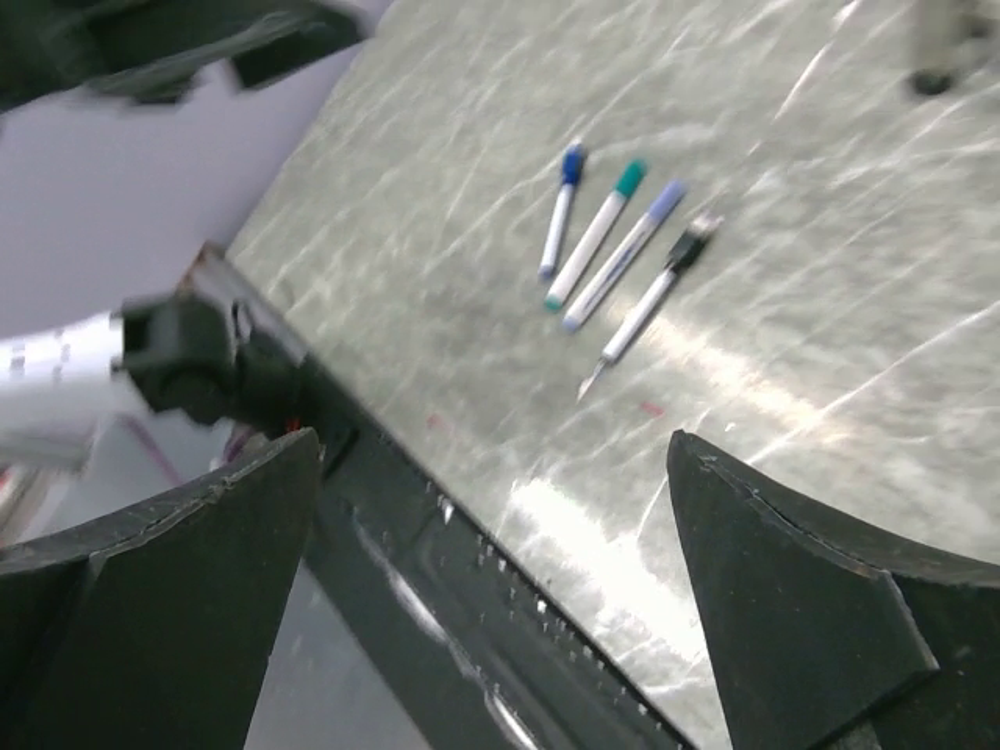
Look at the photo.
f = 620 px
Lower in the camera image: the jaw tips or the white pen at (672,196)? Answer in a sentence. In the camera image, the jaw tips appear lower than the white pen at (672,196).
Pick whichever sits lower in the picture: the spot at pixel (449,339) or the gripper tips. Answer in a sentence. The gripper tips are lower in the picture.
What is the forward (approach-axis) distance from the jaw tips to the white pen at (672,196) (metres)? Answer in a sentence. The axial distance from the jaws to the white pen at (672,196) is 0.275 m.
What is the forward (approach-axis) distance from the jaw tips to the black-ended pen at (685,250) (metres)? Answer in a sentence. The axial distance from the jaws to the black-ended pen at (685,250) is 0.229 m.
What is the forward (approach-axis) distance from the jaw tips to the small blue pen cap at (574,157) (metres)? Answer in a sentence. The axial distance from the jaws to the small blue pen cap at (574,157) is 0.344 m.
